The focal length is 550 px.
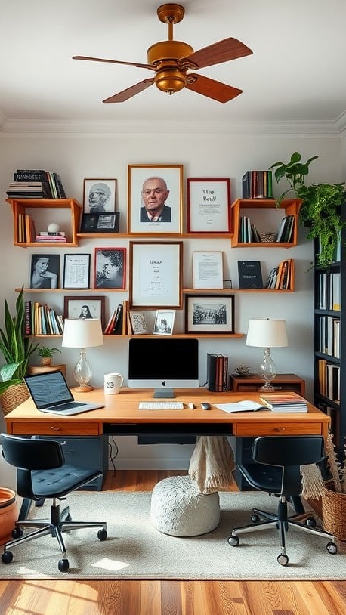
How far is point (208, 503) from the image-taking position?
3.09 meters

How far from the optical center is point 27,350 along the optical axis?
13.8 feet

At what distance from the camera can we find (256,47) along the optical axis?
9.96ft

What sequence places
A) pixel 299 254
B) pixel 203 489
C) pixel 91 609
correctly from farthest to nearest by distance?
pixel 299 254
pixel 203 489
pixel 91 609

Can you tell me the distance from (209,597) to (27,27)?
2.87 meters

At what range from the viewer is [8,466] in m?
3.69

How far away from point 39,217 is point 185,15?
6.85 feet

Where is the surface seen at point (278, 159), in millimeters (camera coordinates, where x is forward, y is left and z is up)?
(4378, -819, 1151)

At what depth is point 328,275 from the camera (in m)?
4.07

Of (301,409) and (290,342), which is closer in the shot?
(301,409)

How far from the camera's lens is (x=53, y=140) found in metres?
4.34

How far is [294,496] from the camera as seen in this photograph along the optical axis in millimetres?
2997

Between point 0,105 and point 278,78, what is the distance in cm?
190

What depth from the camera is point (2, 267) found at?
4.31 m

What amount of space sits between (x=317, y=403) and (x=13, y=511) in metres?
2.44

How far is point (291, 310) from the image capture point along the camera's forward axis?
4379mm

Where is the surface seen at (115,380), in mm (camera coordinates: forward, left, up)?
(3819, 403, -510)

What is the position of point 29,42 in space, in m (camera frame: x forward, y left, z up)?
(2.95, 0.75, 1.38)

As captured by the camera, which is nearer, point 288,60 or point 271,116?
point 288,60

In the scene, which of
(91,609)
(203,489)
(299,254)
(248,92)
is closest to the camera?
(91,609)

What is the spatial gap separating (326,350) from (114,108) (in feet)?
7.61

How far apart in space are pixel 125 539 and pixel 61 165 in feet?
9.19

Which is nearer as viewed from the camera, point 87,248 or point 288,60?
point 288,60
